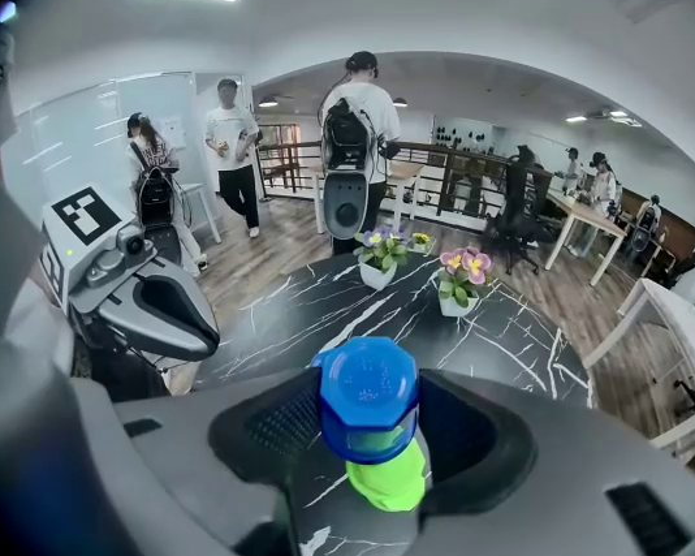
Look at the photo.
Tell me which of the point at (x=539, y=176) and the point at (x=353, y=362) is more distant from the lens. the point at (x=539, y=176)
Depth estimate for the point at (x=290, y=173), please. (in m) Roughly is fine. 3.5 meters
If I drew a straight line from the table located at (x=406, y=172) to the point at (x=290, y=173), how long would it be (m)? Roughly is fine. 2.6 meters
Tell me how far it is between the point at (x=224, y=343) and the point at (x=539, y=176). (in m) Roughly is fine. 3.0 meters
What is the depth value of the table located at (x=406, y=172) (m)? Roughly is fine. 1.7 meters
